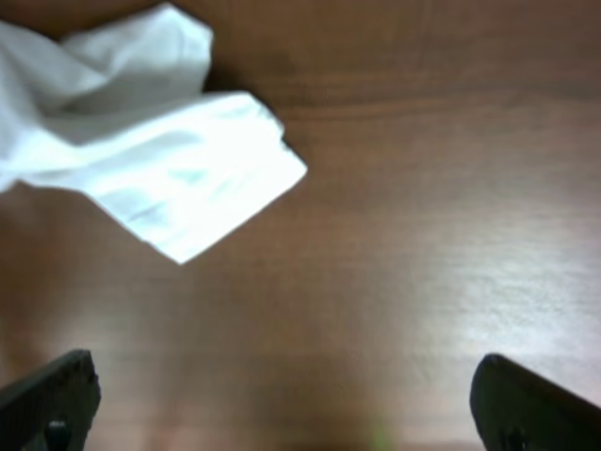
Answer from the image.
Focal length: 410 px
To reach the white cloth at (80, 114), the hand has to go left.
To bring the jaws onto the white cloth at (80, 114) vertically in the wrist view, the gripper should travel 25 millimeters up.
